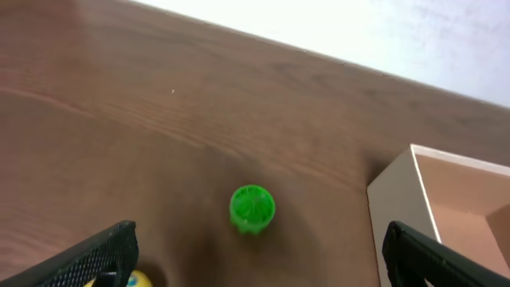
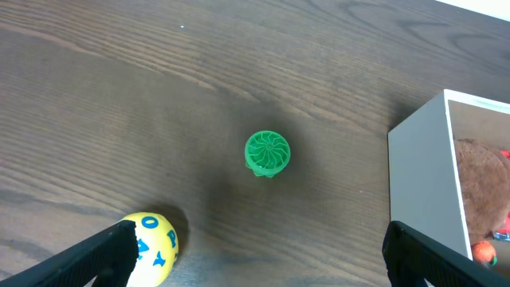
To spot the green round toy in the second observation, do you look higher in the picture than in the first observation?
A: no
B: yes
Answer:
B
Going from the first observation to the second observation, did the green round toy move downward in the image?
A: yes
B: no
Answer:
B
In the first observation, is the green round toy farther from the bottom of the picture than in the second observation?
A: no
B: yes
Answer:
A
